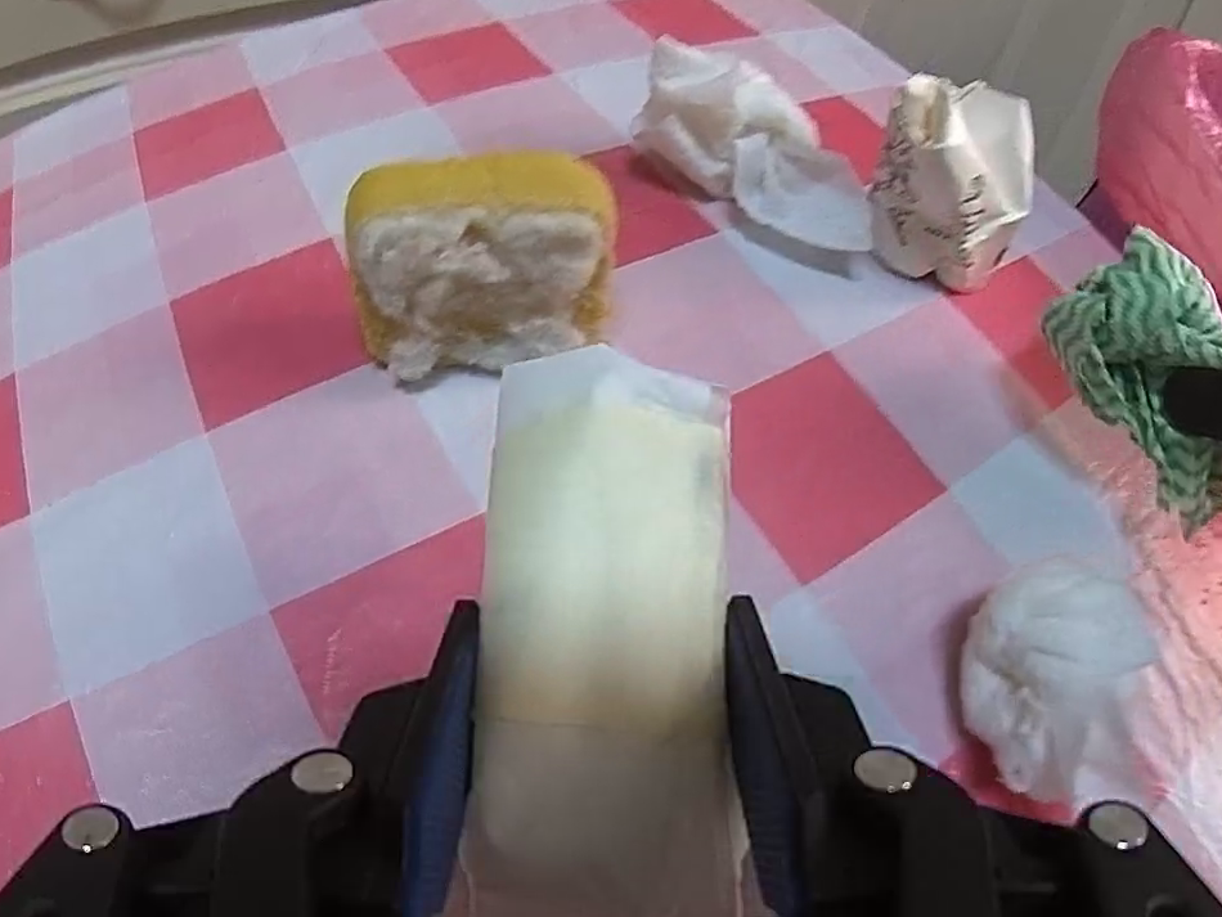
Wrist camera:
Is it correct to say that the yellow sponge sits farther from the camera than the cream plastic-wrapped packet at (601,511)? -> yes
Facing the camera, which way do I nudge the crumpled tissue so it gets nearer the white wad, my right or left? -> left
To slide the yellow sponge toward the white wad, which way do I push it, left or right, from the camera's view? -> right
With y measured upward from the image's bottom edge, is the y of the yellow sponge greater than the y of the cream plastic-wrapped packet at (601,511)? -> yes
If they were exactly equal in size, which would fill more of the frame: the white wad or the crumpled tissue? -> the white wad
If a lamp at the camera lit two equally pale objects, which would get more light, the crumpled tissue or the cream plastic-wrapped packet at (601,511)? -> the cream plastic-wrapped packet
